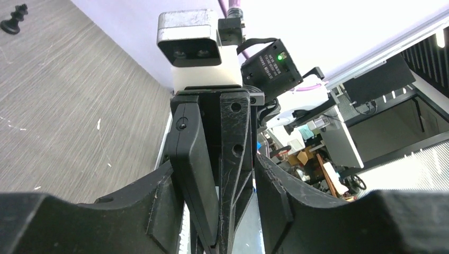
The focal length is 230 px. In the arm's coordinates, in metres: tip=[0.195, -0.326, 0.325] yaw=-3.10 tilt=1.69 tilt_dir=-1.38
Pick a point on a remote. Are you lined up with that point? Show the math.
Remote: at (196, 174)
Where the gripper would land, going straight down: below the picture
Error right in the picture ≈ -0.021 m
Error up in the picture ≈ -0.030 m (measured parallel to the ground, though from here the point appears above the landing spot)
Picture right, in the arm's axes = (cos(yaw), sin(yaw)) = (cos(-3.10), sin(-3.10)) = (-0.999, -0.042)
Picture up, in the arm's axes = (-sin(yaw), cos(yaw)) = (0.042, -0.999)
Move = error right · picture right + error up · picture up = -0.021 · (-0.999, -0.042) + (-0.030) · (0.042, -0.999) = (0.020, 0.031) m
Target = tip + move = (0.195, -0.326) + (0.020, 0.031) = (0.215, -0.295) m
Distance to move = √(0.020² + 0.031²) = 0.037 m
Lined up (within 0.02 m)? 0.037 ≥ 0.02, so no
